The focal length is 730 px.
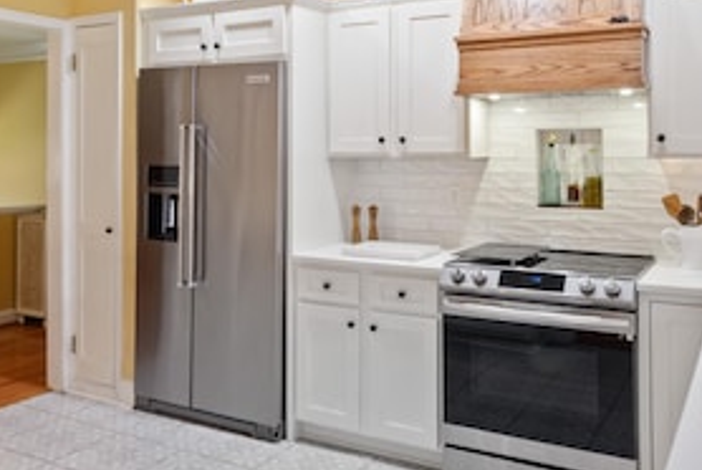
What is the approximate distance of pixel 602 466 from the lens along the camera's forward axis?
2974mm

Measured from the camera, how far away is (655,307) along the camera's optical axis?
2835 millimetres

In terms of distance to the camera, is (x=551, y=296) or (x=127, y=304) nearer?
(x=551, y=296)

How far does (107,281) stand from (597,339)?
2666 mm

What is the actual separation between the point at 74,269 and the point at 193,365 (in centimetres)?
101

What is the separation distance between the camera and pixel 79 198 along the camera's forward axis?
13.9ft

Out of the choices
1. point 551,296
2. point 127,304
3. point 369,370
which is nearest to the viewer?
point 551,296

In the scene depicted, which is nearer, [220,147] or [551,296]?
[551,296]

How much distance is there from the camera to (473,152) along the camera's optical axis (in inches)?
140

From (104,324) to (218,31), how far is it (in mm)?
1786

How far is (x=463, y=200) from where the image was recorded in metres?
3.80

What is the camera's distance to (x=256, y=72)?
3573mm

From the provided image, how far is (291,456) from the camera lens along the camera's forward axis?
3546mm

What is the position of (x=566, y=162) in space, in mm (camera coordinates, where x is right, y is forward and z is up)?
(1040, 3538, 357)

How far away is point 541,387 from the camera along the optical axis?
304 centimetres

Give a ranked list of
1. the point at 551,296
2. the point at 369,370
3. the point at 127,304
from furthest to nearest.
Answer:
the point at 127,304 → the point at 369,370 → the point at 551,296

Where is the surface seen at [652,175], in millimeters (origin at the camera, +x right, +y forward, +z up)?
(1378, 3364, 281)

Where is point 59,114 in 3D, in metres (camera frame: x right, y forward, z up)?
(-1.70, 4.19, 0.71)

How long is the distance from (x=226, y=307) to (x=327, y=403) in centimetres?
70

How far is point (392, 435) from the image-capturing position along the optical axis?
11.3ft

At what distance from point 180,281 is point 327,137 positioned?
1071 mm

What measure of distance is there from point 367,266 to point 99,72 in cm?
194

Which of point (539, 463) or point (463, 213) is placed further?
point (463, 213)
